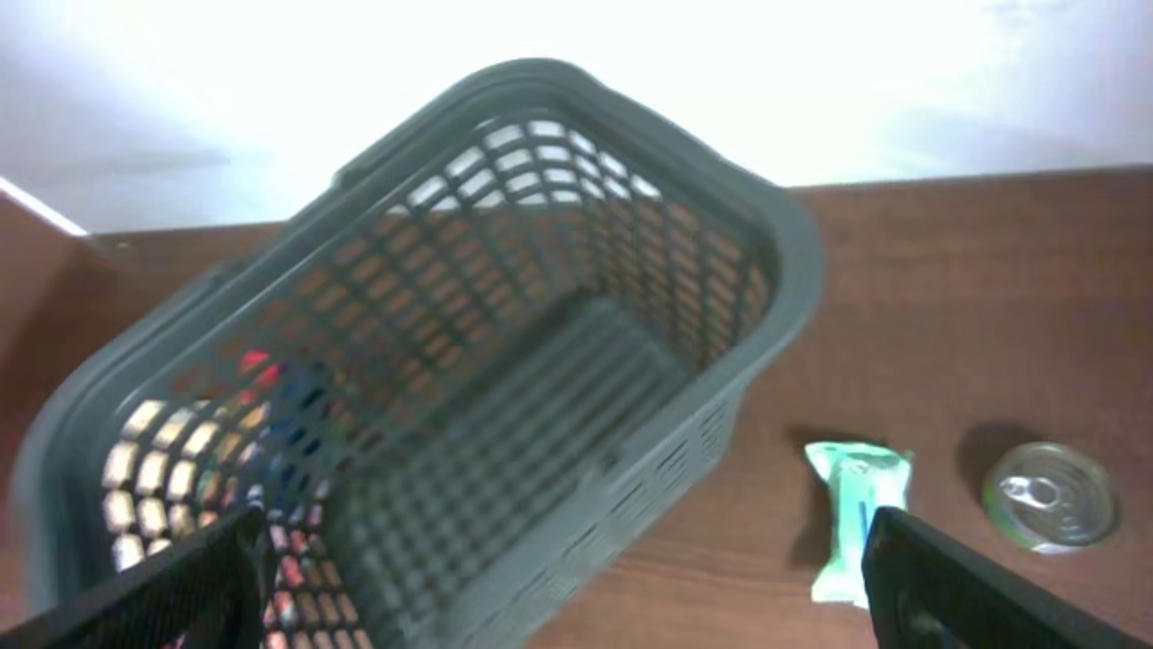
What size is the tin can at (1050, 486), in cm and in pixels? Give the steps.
Actual size ≈ 7.9 cm
Opposite edges: (1050, 442), (1050, 552)
Size in the image = 552 − 442 = 110 px
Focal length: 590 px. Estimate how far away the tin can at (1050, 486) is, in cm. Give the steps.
Depth = focal length × actual size / size in the image = 590 × 7.9 / 110 = 42.4 cm
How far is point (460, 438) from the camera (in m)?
0.567
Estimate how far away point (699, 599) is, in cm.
47.1
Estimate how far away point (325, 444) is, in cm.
55.6
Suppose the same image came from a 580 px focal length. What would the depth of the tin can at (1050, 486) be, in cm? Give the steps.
Depth = focal length × actual size / size in the image = 580 × 7.9 / 110 = 41.7 cm
